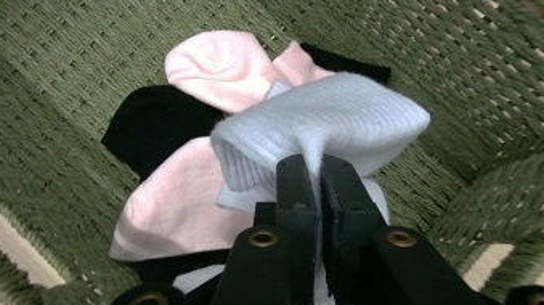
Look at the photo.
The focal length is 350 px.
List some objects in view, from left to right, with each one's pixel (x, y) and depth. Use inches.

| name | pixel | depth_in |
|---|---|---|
| black sock | [153, 122] | 9.9 |
| pink sock | [174, 212] | 8.9 |
| pink sock | [230, 71] | 10.3 |
| pink sock | [294, 66] | 9.7 |
| black sock | [328, 60] | 10.3 |

